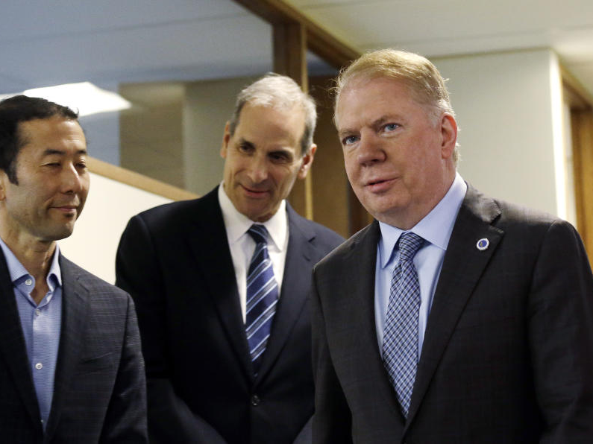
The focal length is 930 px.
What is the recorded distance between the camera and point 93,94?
341cm

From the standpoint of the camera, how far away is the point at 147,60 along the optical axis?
387 centimetres

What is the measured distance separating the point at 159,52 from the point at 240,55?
0.80 m

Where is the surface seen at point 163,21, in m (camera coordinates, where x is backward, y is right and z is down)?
(-4.05, -0.58, -0.87)

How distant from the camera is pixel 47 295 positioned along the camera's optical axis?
7.23 ft

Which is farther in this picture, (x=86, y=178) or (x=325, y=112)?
(x=325, y=112)

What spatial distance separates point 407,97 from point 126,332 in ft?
2.97

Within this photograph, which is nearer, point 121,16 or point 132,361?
point 132,361

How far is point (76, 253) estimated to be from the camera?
10.4 ft

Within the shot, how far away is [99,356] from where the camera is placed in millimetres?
2219

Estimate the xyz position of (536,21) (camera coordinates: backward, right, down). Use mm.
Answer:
(-5256, 1362, -1140)

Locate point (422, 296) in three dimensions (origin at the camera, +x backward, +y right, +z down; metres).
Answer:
(-2.01, 0.27, 0.16)

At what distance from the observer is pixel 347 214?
5.85 m

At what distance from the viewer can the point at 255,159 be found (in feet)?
9.18

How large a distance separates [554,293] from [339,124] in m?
0.63

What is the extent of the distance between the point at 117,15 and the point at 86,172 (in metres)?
1.53

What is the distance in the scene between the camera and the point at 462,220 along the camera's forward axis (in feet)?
6.63

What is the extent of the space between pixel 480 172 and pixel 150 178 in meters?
2.76

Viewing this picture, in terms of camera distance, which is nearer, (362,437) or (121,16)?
(362,437)

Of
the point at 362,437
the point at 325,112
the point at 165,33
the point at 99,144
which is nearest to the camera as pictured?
the point at 362,437

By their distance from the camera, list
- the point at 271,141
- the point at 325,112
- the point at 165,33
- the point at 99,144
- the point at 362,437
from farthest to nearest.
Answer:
the point at 325,112 > the point at 165,33 > the point at 99,144 > the point at 271,141 > the point at 362,437

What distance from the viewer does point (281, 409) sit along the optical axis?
104 inches

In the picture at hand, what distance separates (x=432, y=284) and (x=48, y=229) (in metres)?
0.89
